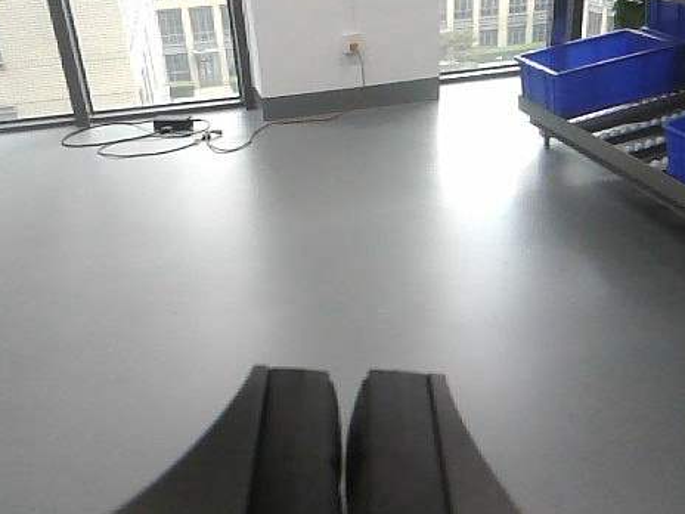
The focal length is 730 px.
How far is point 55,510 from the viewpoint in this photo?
4.321 ft

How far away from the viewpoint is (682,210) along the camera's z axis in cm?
194.2

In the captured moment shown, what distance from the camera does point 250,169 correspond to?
112.97 inches

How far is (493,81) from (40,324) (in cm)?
264.0

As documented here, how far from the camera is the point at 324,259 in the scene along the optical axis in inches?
83.73

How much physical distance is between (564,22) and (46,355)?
2.13 metres

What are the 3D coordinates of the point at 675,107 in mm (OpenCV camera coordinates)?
(1089, -491, 2432)

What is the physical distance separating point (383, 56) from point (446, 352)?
2086 millimetres

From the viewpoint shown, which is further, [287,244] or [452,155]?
[452,155]

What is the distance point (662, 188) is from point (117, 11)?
263.6cm

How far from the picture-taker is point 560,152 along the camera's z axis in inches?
109.23

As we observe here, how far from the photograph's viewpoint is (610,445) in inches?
54.36

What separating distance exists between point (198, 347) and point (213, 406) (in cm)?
23.8

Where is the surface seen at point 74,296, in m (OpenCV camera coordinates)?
(-0.752, 0.110, 2.033)

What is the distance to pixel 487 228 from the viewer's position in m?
2.24

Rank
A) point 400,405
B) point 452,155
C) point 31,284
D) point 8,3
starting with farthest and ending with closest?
1. point 8,3
2. point 452,155
3. point 31,284
4. point 400,405

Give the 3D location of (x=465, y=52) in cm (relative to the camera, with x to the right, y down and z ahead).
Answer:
(64.3, -107.0, 384.2)

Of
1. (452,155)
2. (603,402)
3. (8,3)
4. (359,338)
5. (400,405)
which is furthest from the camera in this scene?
(8,3)

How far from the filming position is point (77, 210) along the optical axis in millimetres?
2611

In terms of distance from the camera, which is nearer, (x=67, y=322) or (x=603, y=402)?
(x=603, y=402)

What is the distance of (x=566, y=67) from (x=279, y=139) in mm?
1201

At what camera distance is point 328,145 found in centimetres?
304.5

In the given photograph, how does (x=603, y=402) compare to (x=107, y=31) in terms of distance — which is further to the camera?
(x=107, y=31)
